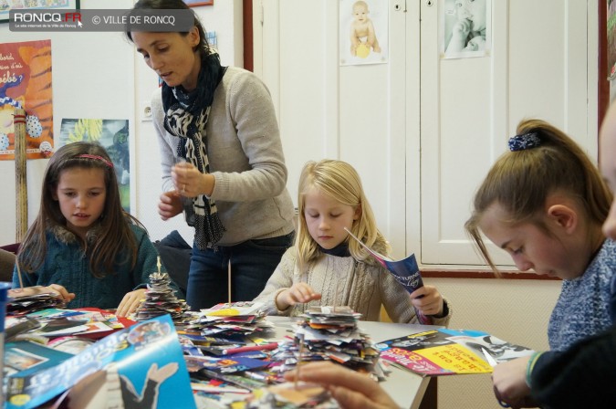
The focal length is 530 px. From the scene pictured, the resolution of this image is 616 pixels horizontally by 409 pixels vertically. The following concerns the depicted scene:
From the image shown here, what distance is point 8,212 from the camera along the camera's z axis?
3.23 meters

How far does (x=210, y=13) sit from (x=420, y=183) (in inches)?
53.9

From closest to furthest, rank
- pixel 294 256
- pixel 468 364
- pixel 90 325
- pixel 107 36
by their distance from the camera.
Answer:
pixel 468 364, pixel 90 325, pixel 294 256, pixel 107 36

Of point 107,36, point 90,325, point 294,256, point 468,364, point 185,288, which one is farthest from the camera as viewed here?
point 107,36

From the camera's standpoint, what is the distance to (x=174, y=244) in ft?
8.52

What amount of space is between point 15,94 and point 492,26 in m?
2.72

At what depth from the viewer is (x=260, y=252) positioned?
166 cm

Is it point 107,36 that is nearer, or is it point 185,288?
point 185,288

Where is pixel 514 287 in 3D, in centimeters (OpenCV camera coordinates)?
(96, 39, 248)

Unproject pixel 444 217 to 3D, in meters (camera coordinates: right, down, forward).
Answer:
(0.66, 0.06, 2.55)

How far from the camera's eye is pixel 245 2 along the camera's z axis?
2762 millimetres

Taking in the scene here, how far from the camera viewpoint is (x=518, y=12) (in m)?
2.44

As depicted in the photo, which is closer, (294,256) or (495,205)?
(495,205)

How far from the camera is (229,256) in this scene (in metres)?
1.67

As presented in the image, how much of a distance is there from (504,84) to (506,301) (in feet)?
3.31

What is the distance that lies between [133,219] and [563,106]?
193 centimetres

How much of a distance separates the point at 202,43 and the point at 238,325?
983 millimetres

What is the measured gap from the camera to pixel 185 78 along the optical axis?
1.67 m

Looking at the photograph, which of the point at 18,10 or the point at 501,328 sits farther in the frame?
the point at 18,10

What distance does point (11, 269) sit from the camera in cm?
199

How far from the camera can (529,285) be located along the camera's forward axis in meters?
2.46

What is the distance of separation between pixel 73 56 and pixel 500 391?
3.03 meters

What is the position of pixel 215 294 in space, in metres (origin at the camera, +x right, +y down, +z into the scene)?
(-0.29, 0.28, 1.69)
